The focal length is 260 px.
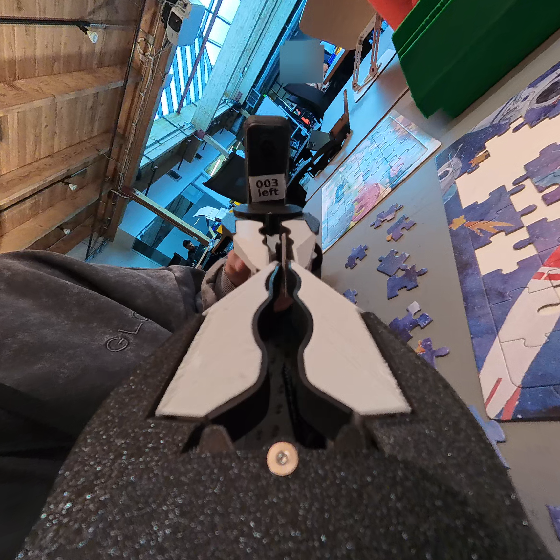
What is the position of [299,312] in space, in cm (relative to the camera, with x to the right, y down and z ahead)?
(0.8, 1.3, 10.1)

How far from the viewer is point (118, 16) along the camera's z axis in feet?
12.796

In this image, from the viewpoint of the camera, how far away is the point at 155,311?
0.372 m

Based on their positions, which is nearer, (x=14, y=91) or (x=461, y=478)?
(x=461, y=478)

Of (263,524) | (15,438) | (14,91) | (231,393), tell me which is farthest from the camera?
(14,91)

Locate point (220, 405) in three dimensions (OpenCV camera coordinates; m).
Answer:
(-0.014, 0.031, 0.064)

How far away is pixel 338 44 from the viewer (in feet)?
3.401

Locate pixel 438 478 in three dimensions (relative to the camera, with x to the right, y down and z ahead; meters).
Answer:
(0.031, 0.039, 0.050)

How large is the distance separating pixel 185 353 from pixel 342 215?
43.0cm

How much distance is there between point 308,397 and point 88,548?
0.160ft

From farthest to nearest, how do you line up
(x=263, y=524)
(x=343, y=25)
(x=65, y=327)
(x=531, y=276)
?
1. (x=343, y=25)
2. (x=65, y=327)
3. (x=531, y=276)
4. (x=263, y=524)

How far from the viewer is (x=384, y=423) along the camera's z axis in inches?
2.34

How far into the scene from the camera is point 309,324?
9.2cm

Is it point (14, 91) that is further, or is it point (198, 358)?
point (14, 91)

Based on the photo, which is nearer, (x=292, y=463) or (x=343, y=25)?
(x=292, y=463)

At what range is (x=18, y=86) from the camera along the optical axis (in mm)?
3069

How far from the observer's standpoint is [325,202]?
1.967 feet

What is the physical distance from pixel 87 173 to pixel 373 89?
589.4 centimetres

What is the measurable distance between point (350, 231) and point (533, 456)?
1.078ft

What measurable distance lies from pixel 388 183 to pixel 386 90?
1.508ft

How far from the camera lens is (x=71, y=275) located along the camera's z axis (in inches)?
13.73

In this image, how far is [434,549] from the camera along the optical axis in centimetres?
3.8

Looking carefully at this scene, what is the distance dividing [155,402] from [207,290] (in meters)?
0.336
